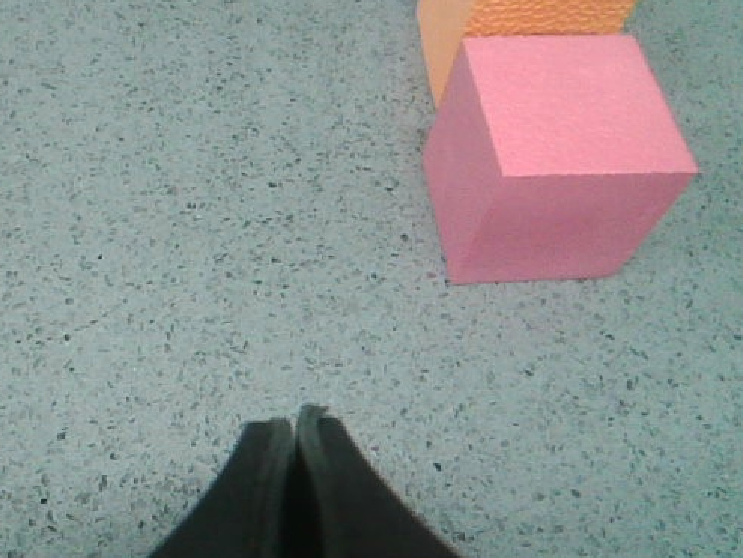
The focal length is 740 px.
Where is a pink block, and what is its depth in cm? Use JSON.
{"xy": [558, 158], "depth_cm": 21.6}
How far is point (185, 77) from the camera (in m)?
0.304
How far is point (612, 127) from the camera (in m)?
0.223
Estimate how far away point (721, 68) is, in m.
0.328
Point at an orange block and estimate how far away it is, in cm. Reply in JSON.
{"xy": [462, 3], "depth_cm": 27.0}
